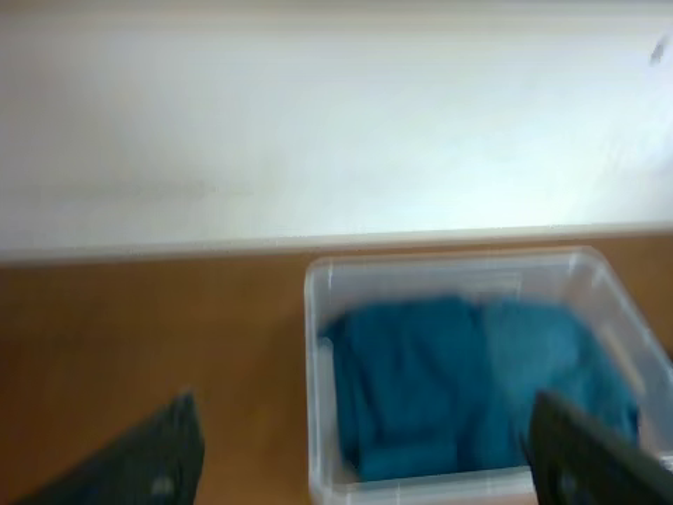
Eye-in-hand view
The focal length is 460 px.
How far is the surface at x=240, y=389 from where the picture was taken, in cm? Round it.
60

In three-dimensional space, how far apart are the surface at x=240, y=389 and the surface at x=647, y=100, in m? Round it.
0.71

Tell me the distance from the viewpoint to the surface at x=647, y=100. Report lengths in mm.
632

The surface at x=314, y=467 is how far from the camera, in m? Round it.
0.40

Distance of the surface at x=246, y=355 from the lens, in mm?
635

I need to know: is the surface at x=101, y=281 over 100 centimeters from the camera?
Nope.

